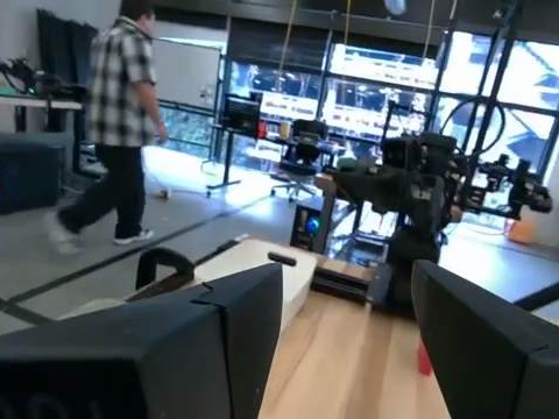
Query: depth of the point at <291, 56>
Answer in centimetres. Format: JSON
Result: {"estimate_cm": 443.8}
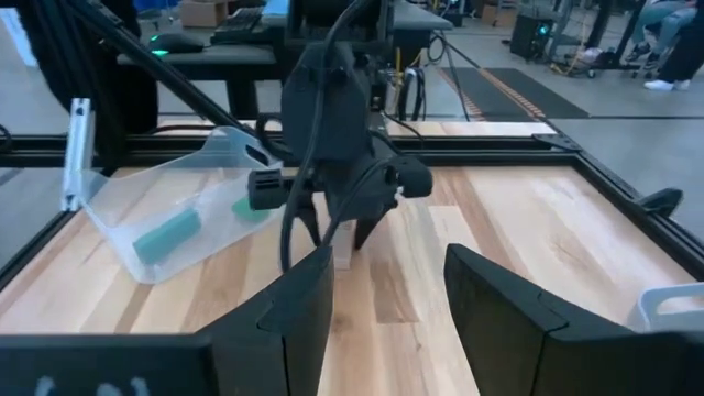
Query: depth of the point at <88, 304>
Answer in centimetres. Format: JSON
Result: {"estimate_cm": 33.4}
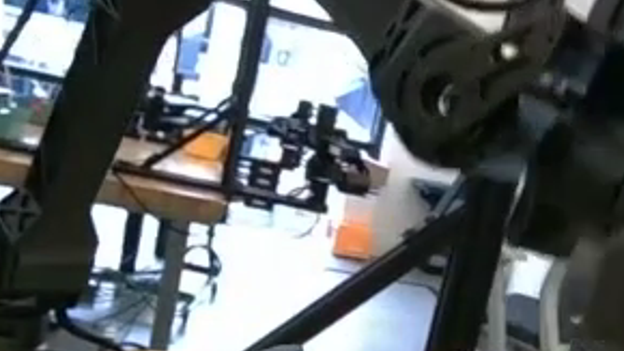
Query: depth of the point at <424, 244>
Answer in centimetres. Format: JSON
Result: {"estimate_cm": 57.8}
